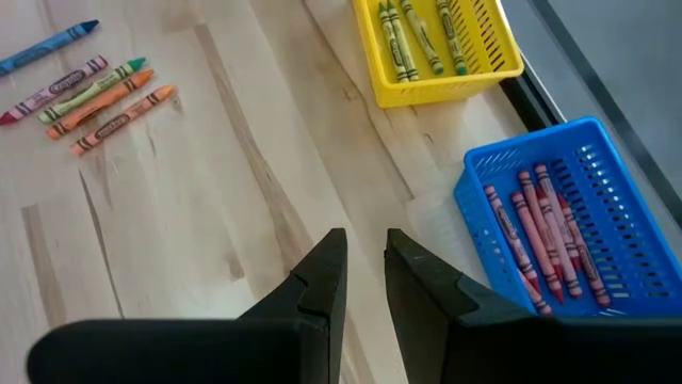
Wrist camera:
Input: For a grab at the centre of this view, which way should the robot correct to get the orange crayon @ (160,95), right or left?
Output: left
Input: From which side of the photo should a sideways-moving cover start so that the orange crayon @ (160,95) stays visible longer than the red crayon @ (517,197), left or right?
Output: right
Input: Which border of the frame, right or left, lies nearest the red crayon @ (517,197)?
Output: right
